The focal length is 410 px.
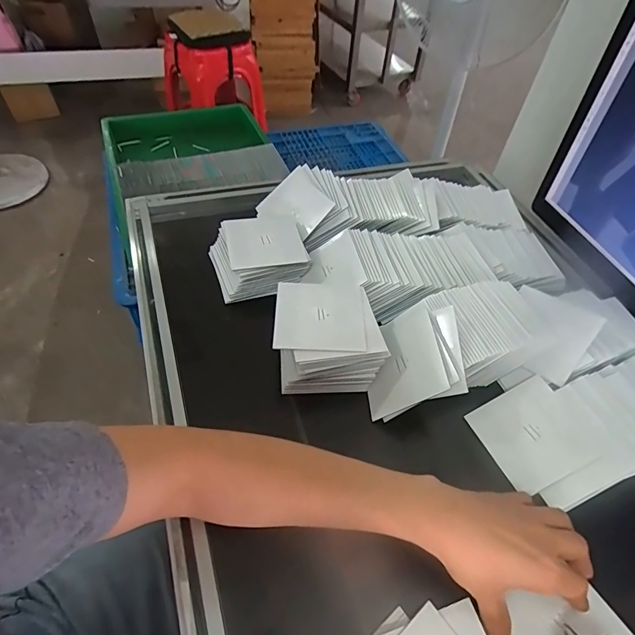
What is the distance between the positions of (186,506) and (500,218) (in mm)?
544

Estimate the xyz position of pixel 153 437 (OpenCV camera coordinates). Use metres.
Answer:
(-0.119, 0.087, 0.297)

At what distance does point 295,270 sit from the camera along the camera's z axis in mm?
498

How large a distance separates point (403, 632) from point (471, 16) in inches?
48.08

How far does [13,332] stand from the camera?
4.503ft

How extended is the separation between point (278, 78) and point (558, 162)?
2.301 meters

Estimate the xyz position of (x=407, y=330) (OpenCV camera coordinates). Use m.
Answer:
(0.093, 0.014, 0.424)

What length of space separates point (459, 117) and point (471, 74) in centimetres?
12.6

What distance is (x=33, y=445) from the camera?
215mm

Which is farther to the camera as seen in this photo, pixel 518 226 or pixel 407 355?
pixel 518 226

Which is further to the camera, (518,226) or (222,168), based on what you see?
(222,168)

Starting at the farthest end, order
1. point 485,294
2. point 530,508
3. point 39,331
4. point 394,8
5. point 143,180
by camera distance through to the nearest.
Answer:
point 394,8, point 39,331, point 143,180, point 485,294, point 530,508

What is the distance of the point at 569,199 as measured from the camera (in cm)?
57.0

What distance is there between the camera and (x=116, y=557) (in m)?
0.449

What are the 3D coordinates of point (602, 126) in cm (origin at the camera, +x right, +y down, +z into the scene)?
(34.1, -22.9, 49.1)

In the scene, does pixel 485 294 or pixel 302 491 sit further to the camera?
pixel 485 294

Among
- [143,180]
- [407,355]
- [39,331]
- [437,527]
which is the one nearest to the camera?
[437,527]

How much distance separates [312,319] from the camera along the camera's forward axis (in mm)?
414

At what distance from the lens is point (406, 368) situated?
0.406m

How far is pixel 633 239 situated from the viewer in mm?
495

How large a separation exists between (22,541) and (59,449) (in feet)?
0.148

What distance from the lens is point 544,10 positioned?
3.216ft

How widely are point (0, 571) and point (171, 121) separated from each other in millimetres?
1099
